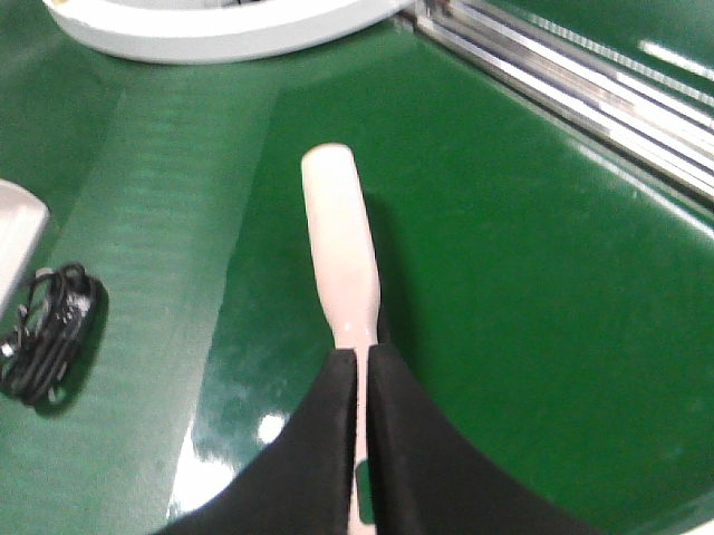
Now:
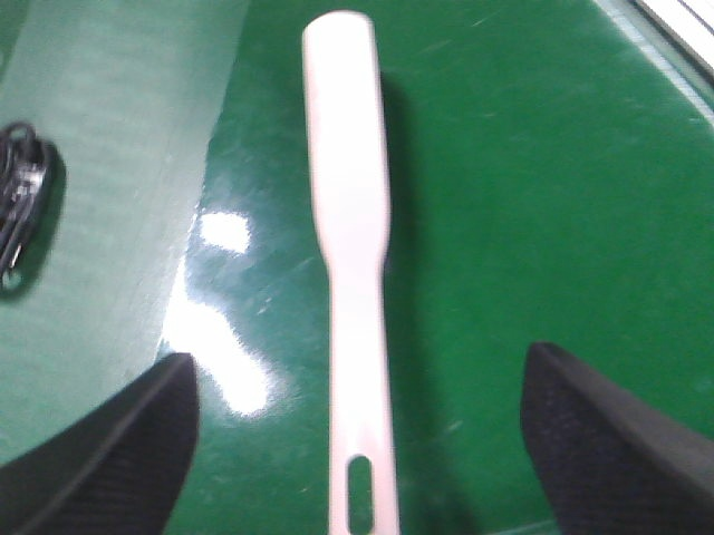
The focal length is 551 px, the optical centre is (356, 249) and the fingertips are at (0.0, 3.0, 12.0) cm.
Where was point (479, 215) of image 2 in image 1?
[462, 289]
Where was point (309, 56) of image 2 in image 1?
[305, 178]
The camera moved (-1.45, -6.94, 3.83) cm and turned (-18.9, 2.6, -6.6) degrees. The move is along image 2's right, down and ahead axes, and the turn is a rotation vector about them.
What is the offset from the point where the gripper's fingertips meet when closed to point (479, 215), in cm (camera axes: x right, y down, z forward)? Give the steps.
Same point in image 1: (462, 289)
Lens distortion: small
Corrected for the turn = (462, 289) rotated by (18.9, -2.6, 6.6) degrees = (444, 116)
Disparity in y = 116 − 215 = -99 px
Pixels from centre = 116 − 249 = -133 px
Depth = (focal length × move down − pixels from centre × move ahead) / disparity = (551 × (-6.94) − (-133) × 3.83) / (-99) = (-3823.94 − (-509.39)) / (-99) = -3314.55 / (-99) = 33.5 cm
Right of the camera = (x − centre x) × depth / focal length = (479 − 356) × 33.5 / 551 = 7.5 cm
Down from the camera = (y − centre y) × depth / focal length = (215 − 249) × 33.5 / 551 = -2.1 cm
From the fingertips = (right, down, depth) − fingertips = (7.5, -2.1, 33.5) − (0.0, 3.0, 12.0) = (7.5, -5.1, 21.5) cm
Is that point where the fingertips would close? no
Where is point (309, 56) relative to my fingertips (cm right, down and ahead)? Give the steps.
Same point in image 1: (305, 178)
Lens distortion: small
Corrected for the turn = (305, 178) rotated by (18.9, -2.6, 6.6) degrees = (293, -31)
Disparity in y = -31 − 56 = -87 px
Pixels from centre = -31 − 249 = -280 px
Depth = (focal length × move down − pixels from centre × move ahead) / disparity = (551 × (-6.94) − (-280) × 3.83) / (-87) = (-3823.94 − (-1072.4)) / (-87) = -2751.54 / (-87) = 31.6 cm
Right of the camera = (x − centre x) × depth / focal length = (309 − 356) × 31.6 / 551 = -2.7 cm
Down from the camera = (y − centre y) × depth / focal length = (56 − 249) × 31.6 / 551 = -11.1 cm
From the fingertips = (right, down, depth) − fingertips = (-2.7, -11.1, 31.6) − (0.0, 3.0, 12.0) = (-2.7, -14.1, 19.6) cm
Is that point where the fingertips would close? no
